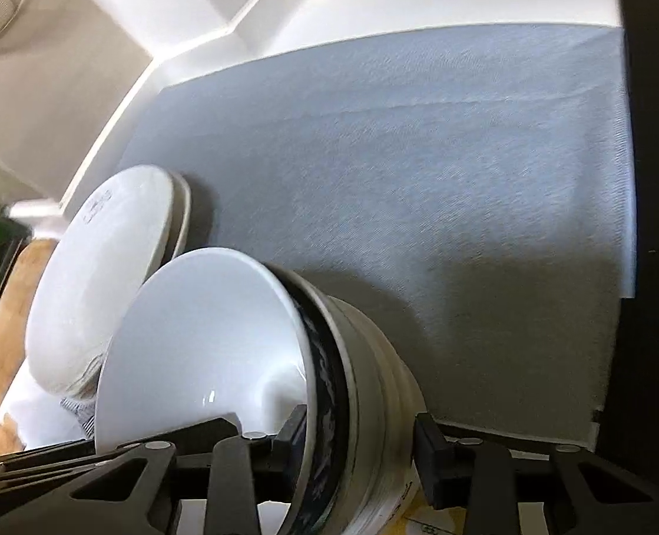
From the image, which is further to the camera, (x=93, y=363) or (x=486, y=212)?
(x=93, y=363)

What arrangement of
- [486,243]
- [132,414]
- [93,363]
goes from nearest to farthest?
[132,414] < [486,243] < [93,363]

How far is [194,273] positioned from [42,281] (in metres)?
0.34

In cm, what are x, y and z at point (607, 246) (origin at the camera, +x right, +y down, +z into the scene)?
(13.1, -1.3, 17.9)

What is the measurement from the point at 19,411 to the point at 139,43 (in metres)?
0.45

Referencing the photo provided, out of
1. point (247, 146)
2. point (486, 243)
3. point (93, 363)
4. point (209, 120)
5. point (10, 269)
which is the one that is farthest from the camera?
point (10, 269)

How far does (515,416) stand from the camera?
0.17 m

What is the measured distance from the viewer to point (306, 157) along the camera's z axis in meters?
0.32

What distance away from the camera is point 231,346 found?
17.7 centimetres

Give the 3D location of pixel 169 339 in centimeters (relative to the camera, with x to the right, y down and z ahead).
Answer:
(-6.6, 2.8, 17.0)

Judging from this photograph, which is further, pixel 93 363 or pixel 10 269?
pixel 10 269

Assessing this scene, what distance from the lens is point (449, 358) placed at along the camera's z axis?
0.20 meters

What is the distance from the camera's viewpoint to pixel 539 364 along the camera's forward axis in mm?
174

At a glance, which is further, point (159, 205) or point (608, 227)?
point (159, 205)

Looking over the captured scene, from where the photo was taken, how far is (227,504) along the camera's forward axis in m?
0.07

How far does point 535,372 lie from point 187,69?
504 mm

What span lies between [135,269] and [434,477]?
1.028ft

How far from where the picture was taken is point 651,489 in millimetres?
58

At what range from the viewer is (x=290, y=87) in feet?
1.22

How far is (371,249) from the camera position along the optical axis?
252mm

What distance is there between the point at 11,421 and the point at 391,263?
1.294ft

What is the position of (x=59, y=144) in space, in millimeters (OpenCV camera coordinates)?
(-310, -149, 424)

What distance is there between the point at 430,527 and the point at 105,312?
0.30m
